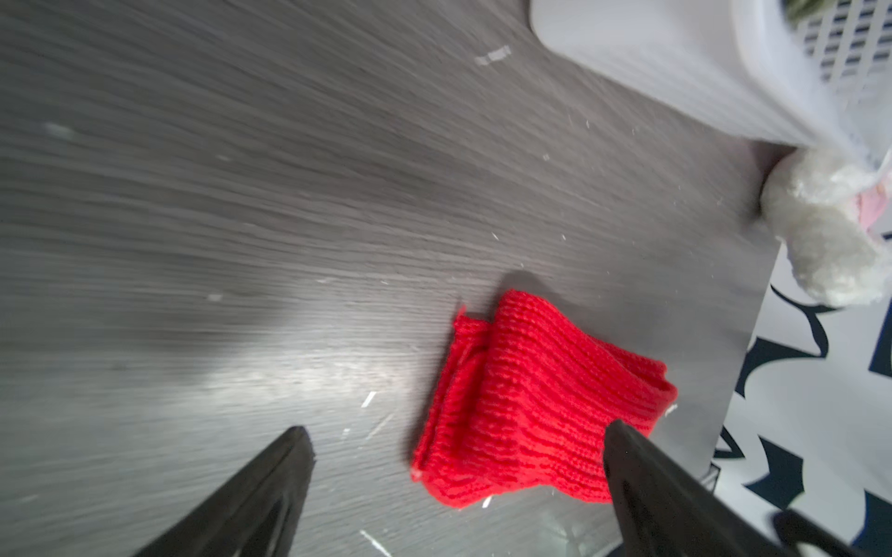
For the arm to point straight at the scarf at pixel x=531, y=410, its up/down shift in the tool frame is 52 mm down.
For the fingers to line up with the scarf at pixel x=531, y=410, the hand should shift 44 mm right.
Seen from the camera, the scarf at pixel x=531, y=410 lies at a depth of 170 mm.
